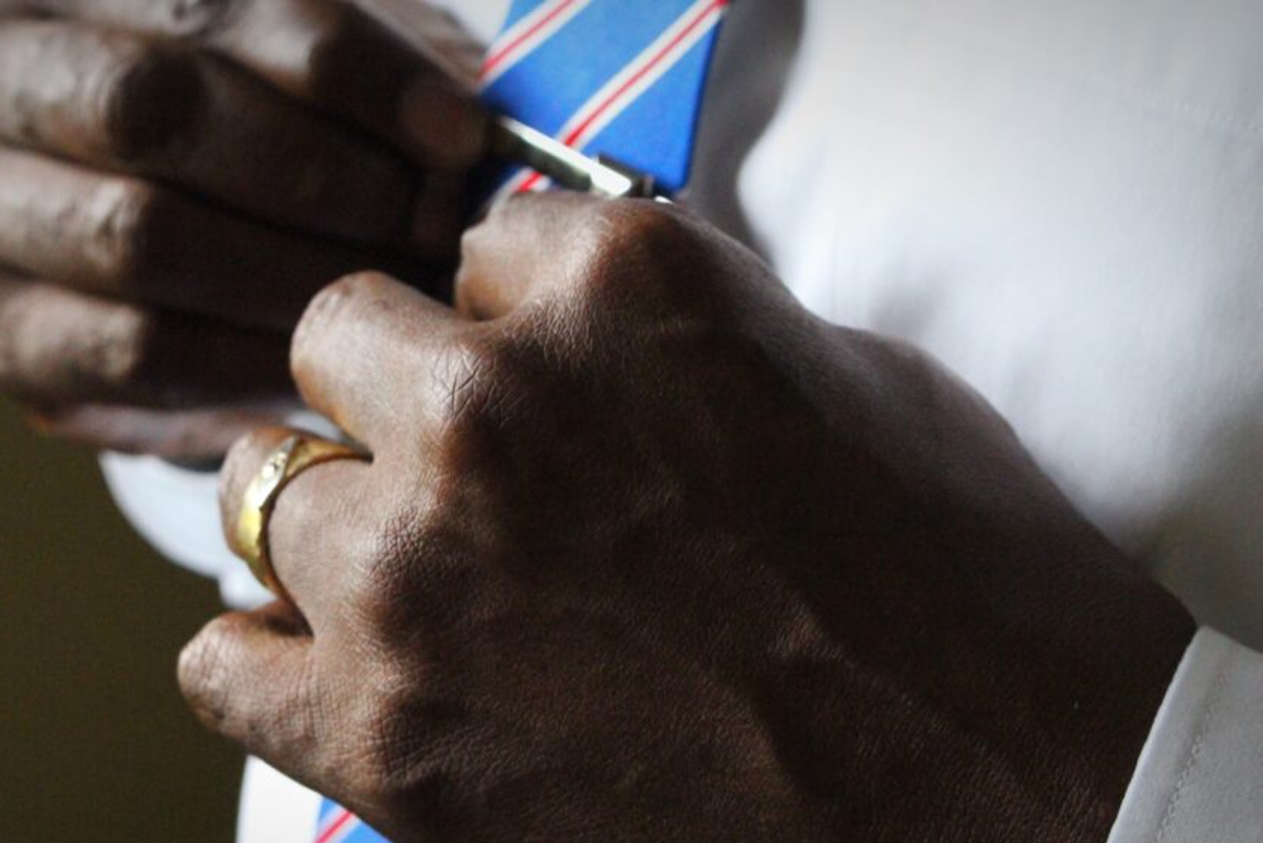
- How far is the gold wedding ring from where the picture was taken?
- 0.274 metres, roughly.
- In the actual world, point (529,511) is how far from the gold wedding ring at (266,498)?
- Just about 0.047 metres.
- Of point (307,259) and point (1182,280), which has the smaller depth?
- Point (1182,280), by the look of it.
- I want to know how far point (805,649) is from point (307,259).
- My estimate is 0.118 metres.
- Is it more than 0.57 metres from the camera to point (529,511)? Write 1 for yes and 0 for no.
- 0
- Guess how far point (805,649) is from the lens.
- 0.236 metres from the camera.
